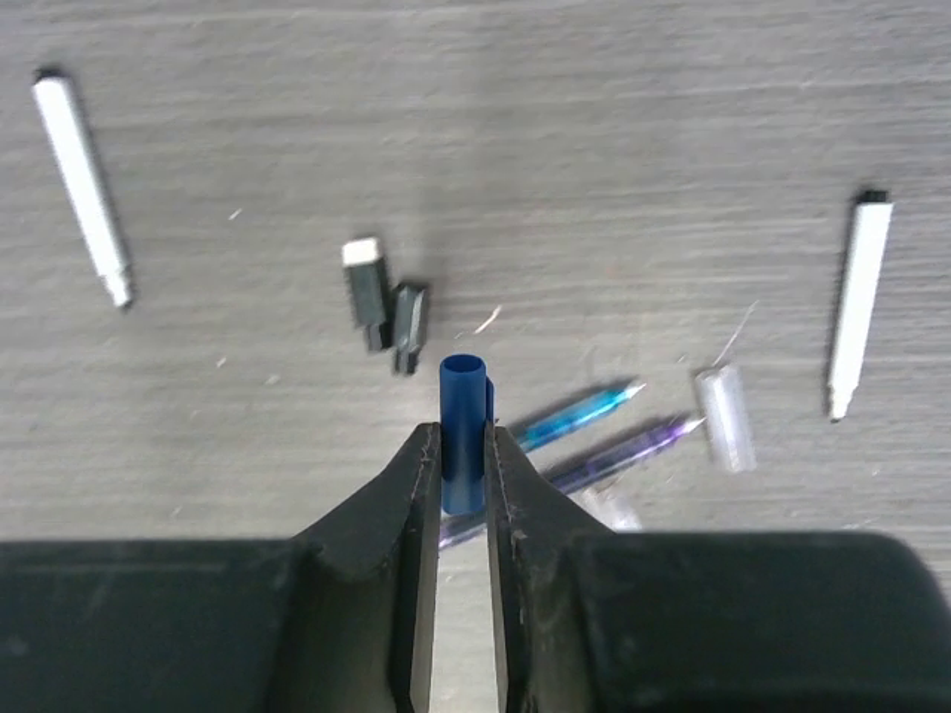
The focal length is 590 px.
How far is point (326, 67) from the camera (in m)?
0.201
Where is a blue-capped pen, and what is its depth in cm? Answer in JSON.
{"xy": [569, 419], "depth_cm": 22.3}
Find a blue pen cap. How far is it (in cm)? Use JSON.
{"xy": [467, 392], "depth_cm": 13.7}
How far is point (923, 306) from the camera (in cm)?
21.3
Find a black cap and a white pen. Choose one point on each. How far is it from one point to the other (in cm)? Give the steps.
Black cap: pixel (410, 297), depth ≈ 20.7 cm
White pen: pixel (54, 92), depth ≈ 20.0 cm
Offset in the image plane ≈ 14.2 cm
Depth offset = 20.7 - 20.0 = 0.7 cm
Distance = √(offset in the image plane² + depth offset²) = √(14.2² + 0.7²) = 14.2 cm
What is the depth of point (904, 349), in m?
0.217
